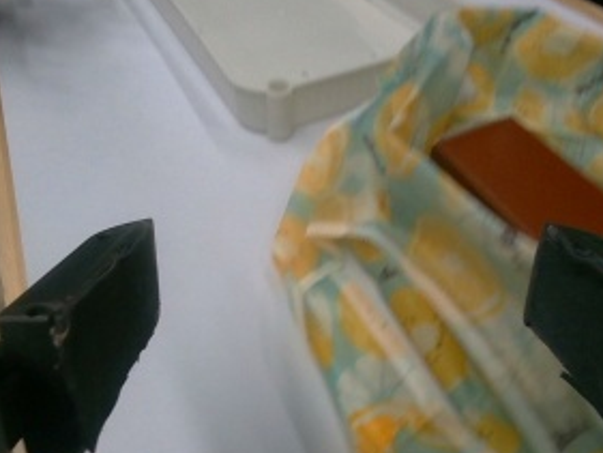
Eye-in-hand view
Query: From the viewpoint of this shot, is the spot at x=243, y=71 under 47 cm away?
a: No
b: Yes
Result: b
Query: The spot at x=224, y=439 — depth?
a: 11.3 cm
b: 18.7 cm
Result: b
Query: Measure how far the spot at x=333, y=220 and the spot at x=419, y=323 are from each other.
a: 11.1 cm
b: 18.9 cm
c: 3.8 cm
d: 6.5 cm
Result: d
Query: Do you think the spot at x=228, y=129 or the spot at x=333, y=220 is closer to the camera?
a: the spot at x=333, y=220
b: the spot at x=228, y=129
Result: a
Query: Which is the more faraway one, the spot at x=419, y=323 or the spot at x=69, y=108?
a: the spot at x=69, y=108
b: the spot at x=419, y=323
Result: a
